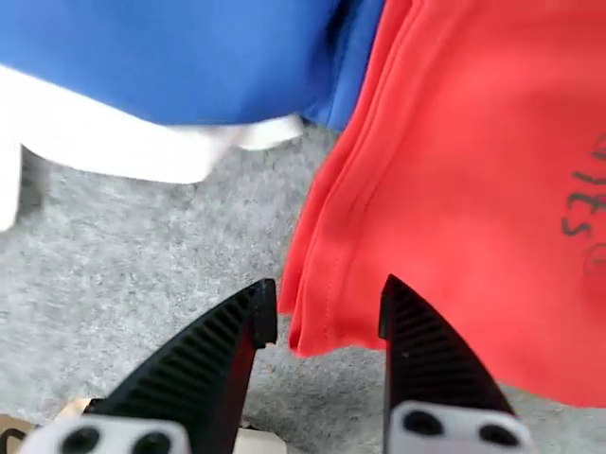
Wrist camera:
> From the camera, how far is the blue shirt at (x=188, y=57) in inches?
approx. 3.4 inches
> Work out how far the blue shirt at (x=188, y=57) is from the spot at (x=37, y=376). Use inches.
approx. 7.7 inches
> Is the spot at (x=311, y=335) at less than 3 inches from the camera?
no
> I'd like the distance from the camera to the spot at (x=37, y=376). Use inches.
approx. 8.3 inches
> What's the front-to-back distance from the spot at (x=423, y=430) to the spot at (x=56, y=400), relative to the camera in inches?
approx. 5.8 inches
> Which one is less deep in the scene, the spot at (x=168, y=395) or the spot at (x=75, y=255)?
the spot at (x=168, y=395)
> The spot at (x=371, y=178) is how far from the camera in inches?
approx. 5.3 inches
